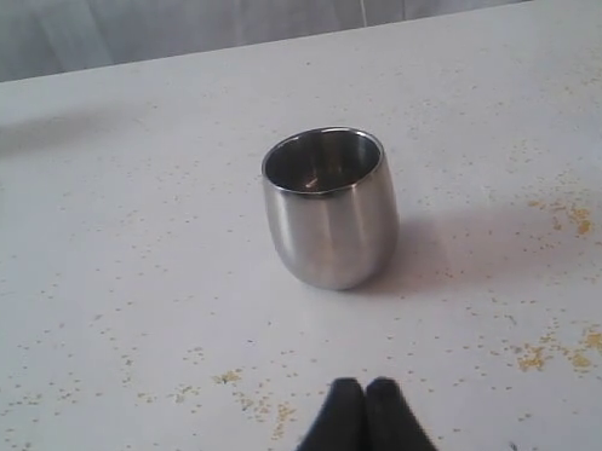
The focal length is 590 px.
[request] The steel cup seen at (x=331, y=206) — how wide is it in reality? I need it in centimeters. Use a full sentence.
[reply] For the steel cup seen at (x=331, y=206), the width is 7.1 centimeters.
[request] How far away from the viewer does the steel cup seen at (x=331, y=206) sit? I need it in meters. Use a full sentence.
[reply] The steel cup seen at (x=331, y=206) is at a depth of 0.305 meters.
